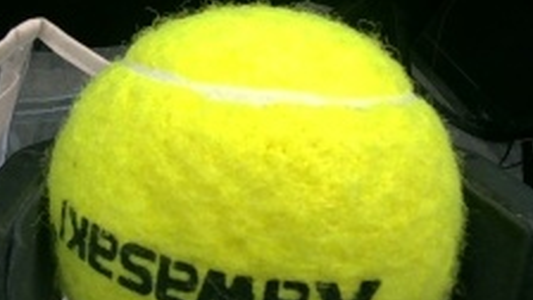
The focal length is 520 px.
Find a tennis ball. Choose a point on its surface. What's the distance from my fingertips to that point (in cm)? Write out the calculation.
Where the fingertips would meet: at (239, 172), depth ≈ 11.2 cm
Tennis ball: at (253, 182), depth ≈ 6.2 cm
Ahead = object depth - fingertip depth = 6.2 - 11.2 = -5.0 cm
Right of the fingertips ≈ -0.2 cm
Down from the fingertips ≈ -0.2 cm
Straight-line distance = √(ahead² + right² + down²) = √((-5.0)² + (-0.2)² + (-0.2)²) = 5.0 cm
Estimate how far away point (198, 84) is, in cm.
6.7
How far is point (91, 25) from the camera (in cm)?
134.8
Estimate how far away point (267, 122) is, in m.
0.063
